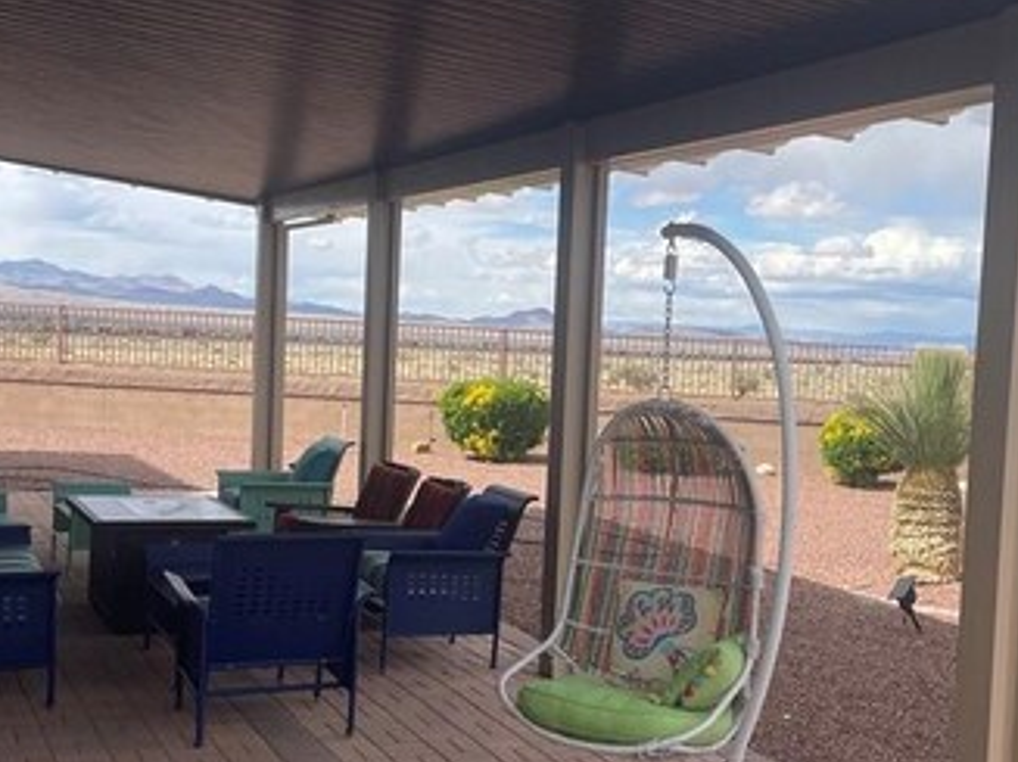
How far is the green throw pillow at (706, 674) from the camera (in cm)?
416.4
